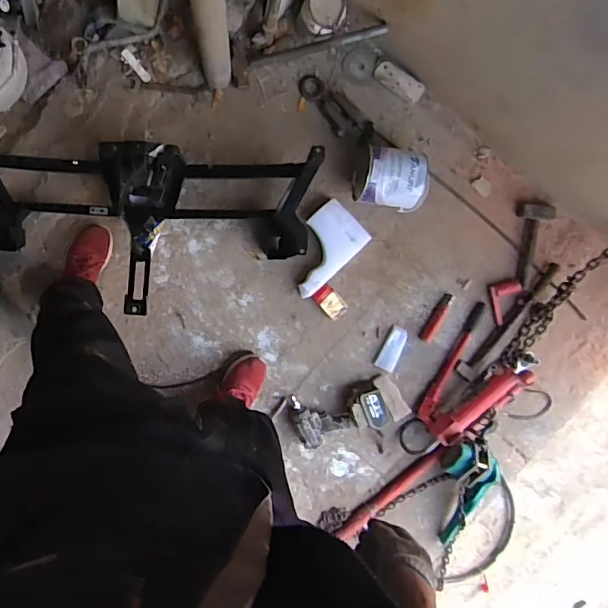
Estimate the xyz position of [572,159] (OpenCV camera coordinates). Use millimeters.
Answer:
(658, -369, 1381)

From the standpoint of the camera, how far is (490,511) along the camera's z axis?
1668 mm

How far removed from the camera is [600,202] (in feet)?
4.711

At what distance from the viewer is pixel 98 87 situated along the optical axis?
125.8 centimetres

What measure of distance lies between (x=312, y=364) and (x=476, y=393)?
480 millimetres

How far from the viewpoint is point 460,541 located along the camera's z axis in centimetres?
167.7

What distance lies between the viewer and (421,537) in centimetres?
162.8

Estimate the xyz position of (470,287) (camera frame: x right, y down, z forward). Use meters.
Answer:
(0.460, -0.052, 1.528)

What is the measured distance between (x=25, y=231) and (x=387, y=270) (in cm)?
102.5

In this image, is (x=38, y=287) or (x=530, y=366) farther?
(x=530, y=366)

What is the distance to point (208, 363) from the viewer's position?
1432 millimetres

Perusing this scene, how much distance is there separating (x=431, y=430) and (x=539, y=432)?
36.8 cm

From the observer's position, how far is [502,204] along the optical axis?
153.1 cm

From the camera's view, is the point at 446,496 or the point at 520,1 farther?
the point at 446,496

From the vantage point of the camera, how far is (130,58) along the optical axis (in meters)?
1.260

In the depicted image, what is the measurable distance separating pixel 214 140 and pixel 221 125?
4.5cm

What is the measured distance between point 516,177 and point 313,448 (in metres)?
0.968

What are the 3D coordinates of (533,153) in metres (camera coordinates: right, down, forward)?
(0.596, -0.405, 1.447)

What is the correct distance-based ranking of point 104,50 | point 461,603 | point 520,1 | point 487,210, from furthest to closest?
point 461,603
point 487,210
point 104,50
point 520,1

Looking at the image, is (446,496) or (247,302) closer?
(247,302)

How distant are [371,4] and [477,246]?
0.709 m

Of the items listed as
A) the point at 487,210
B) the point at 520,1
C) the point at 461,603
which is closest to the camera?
the point at 520,1

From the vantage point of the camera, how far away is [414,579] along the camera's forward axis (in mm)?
700
